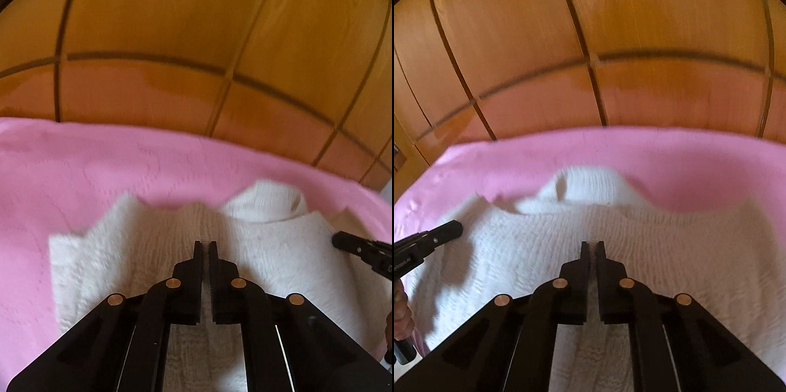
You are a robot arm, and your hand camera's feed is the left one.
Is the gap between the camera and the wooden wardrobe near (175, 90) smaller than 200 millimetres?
no
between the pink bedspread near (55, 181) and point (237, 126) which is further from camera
point (237, 126)
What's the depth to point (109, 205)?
19.7 centimetres
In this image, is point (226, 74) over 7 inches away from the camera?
yes
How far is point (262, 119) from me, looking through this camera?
40.9 centimetres
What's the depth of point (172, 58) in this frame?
29.6 centimetres
